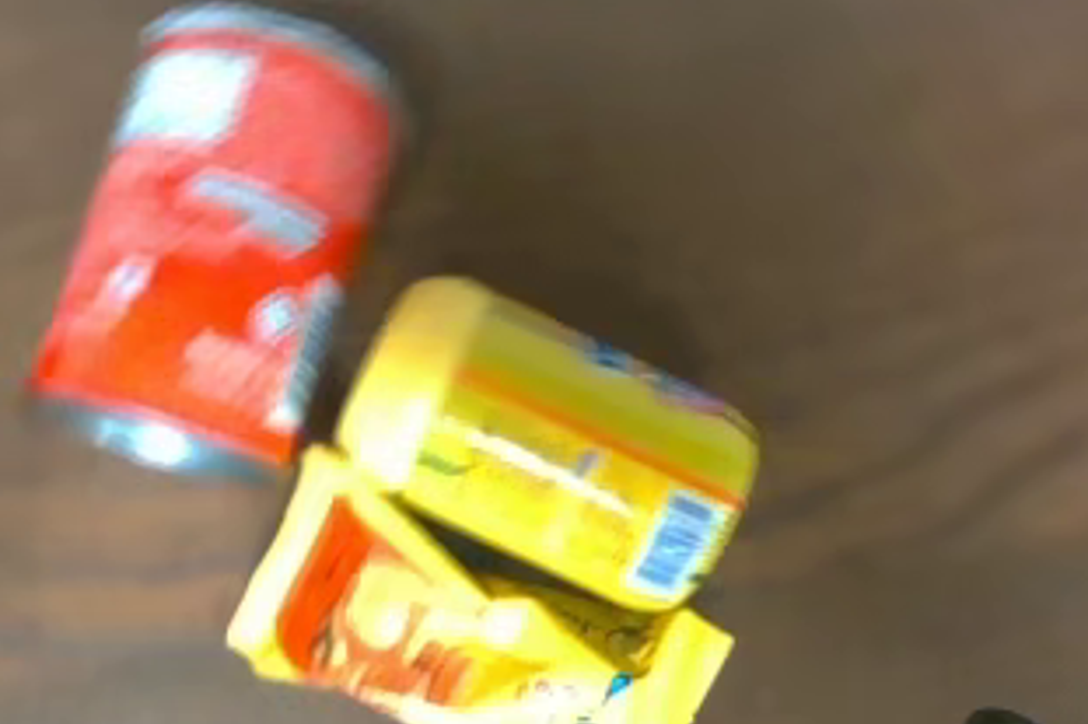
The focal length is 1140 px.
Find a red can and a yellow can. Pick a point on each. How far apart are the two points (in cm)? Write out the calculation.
Red can: at (260, 127), depth ~ 26.9 cm
Yellow can: at (540, 442), depth ~ 26.0 cm
Difference in the image plane ~ 9.9 cm
Depth difference = 26.9 - 26.0 = 0.9 cm
Distance = sqrt(difference in the image plane**2 + depth difference**2) = sqrt(9.9**2 + 0.9**2) = 9.9 cm
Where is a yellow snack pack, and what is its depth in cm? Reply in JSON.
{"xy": [547, 690], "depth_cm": 26.7}
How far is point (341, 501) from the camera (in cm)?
27.6
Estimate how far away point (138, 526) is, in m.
0.31
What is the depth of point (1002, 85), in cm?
34.3
